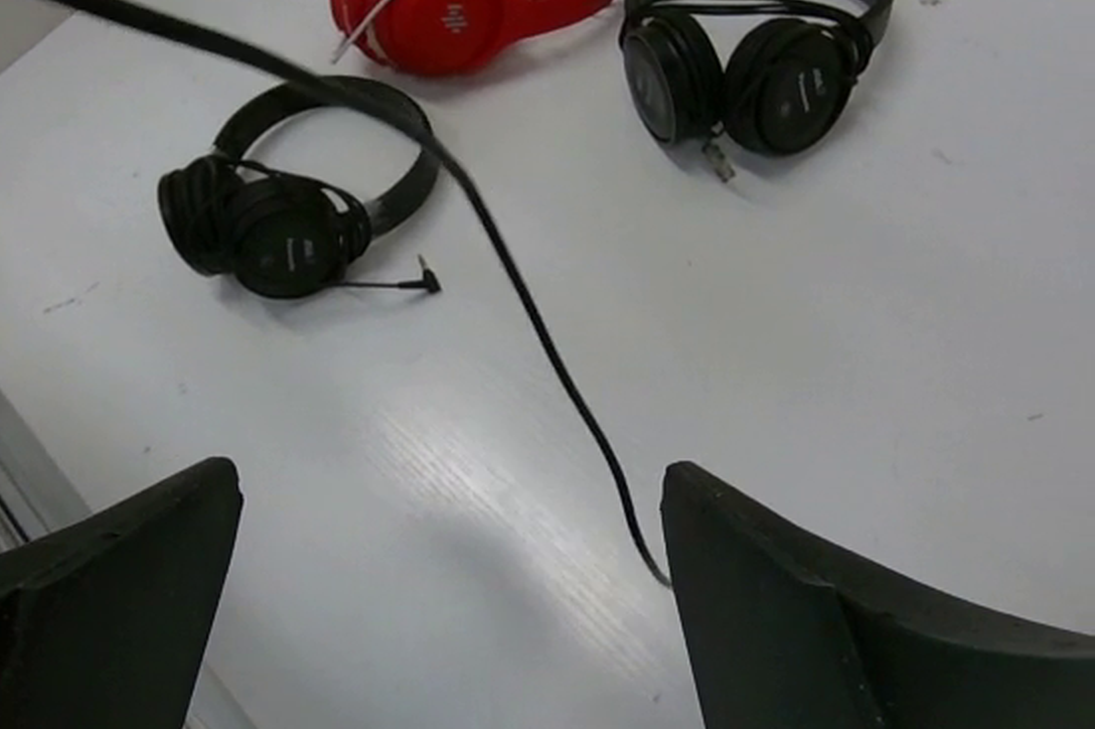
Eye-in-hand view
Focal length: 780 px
(1) Tell me the width of the earcup at pixel x=787, y=80 in the real world.
Solution: 0.070 m or so.
(2) Quick one: depth of the earcup at pixel x=787, y=80?
Solution: Somewhere near 0.395 m.
